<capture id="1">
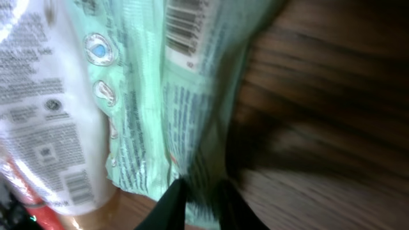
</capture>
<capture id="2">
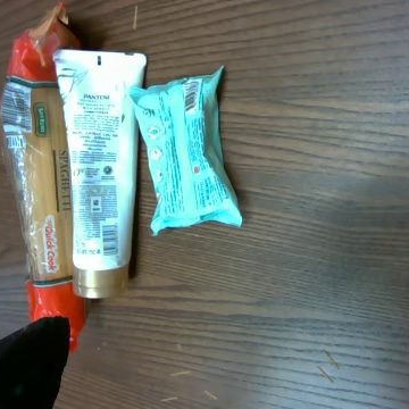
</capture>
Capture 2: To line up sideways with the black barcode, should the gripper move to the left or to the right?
left

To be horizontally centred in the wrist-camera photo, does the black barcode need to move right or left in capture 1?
right

